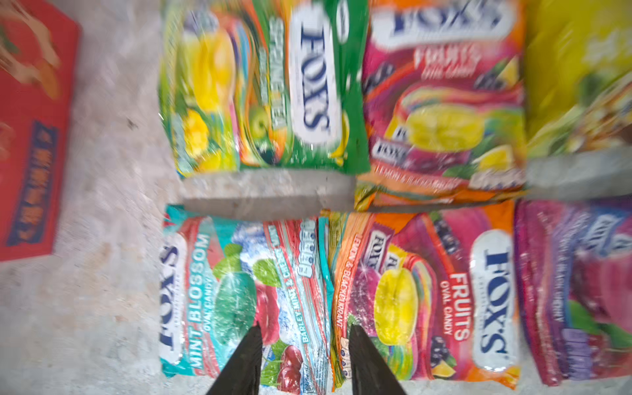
How far left or right should I steer the arm to line up with the orange packet near (427, 300)?
0.089 m right
how much to nudge the hand left or right for the blue packet near (222, 290)
0.059 m left
How far is the blue packet near (222, 290) in front of your fingers, counting only the gripper's forward direction?
0.062 m
Please estimate how far the orange packet near (427, 300) lies ahead of the gripper tips along its pointing axis.
0.052 m
